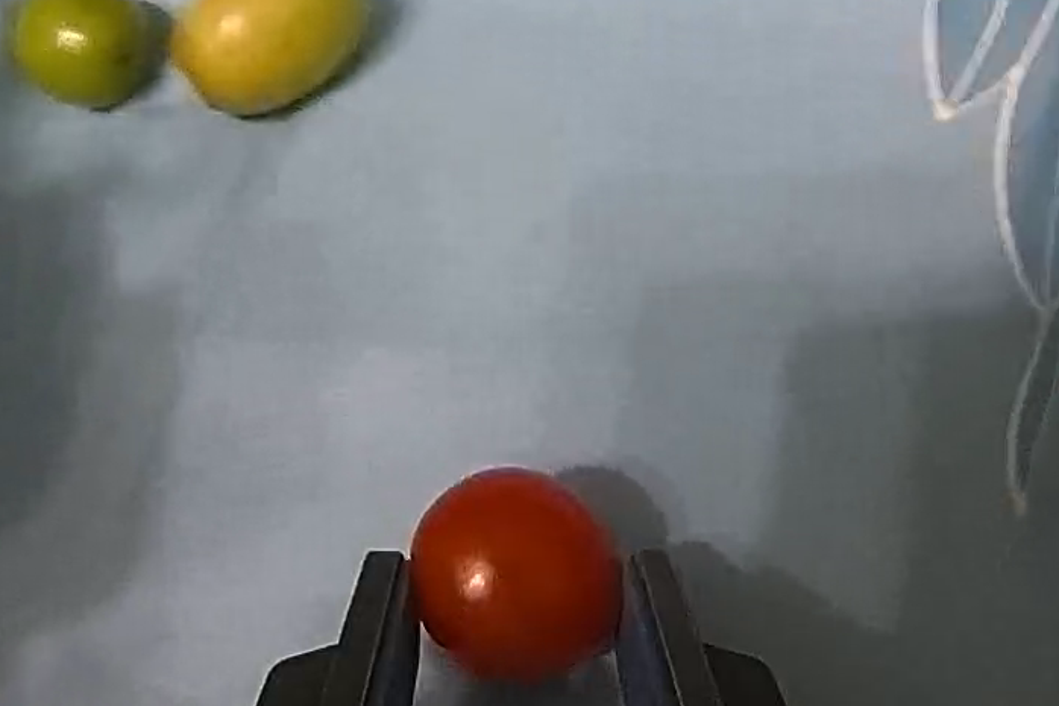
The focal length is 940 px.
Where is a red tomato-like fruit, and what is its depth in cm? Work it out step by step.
Position in the image: (518, 574)
Endpoints: (515, 468), (515, 682)
Apparent size = 682 - 468 = 214 px
Real size ~ 2.7 cm
Distance from the camera = focal length * real size / apparent size = 940 * 2.7 / 214 = 11.9 cm
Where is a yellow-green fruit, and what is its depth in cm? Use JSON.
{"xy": [267, 31], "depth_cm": 18.9}
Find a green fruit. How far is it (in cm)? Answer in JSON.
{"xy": [82, 38], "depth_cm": 21.2}
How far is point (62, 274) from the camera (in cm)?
19.8
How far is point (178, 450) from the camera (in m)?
0.164
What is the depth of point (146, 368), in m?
0.177
